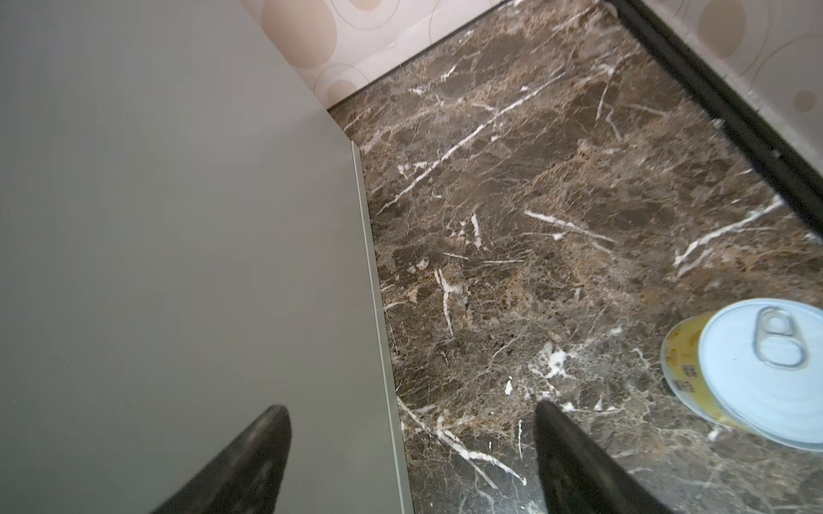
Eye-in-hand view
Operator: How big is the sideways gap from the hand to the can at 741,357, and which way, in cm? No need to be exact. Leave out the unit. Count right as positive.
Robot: 20
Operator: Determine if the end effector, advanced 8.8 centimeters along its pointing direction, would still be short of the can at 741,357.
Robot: Nope.
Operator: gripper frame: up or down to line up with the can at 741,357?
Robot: down
